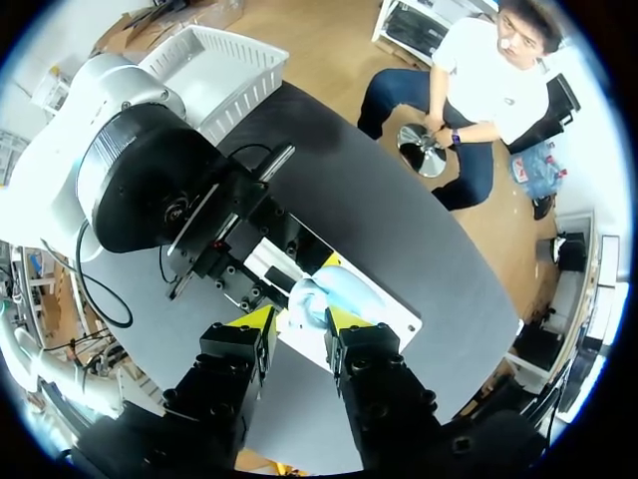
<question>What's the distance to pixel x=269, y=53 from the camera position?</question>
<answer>approximately 26.3 centimetres</answer>
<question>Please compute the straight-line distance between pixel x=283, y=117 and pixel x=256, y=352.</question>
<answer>approximately 35.3 centimetres</answer>
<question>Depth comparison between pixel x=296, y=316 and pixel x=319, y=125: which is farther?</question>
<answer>pixel x=319, y=125</answer>
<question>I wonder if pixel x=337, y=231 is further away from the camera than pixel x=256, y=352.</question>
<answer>yes</answer>
